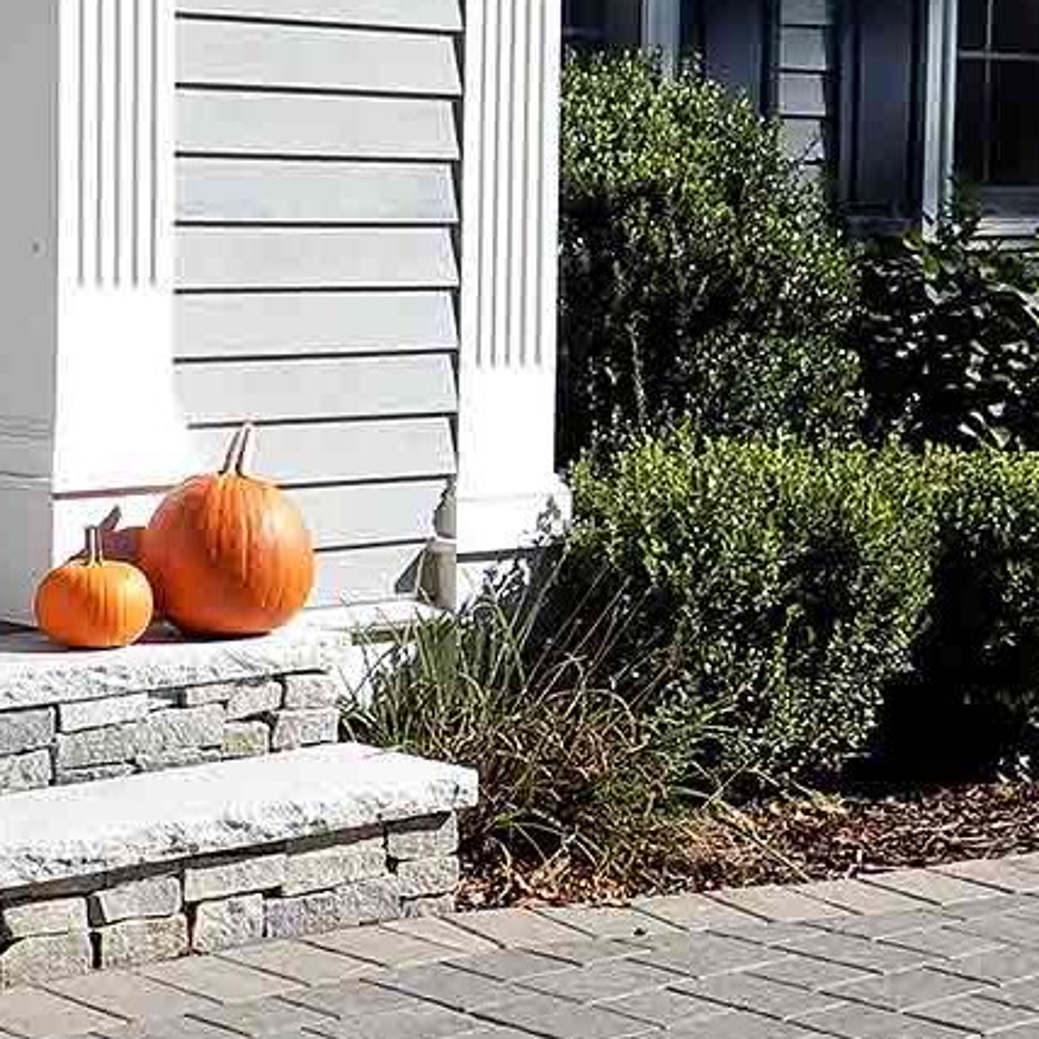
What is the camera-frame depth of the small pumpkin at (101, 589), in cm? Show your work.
Edge pixels: (95, 527), (95, 651)
Actual size across the view ≈ 23.6 cm
Size in the image = 651 - 527 = 124 px
Focal length ≈ 3070 px
Depth = focal length × actual size / size in the image = 3070 × 23.6 / 124 = 584.3 cm
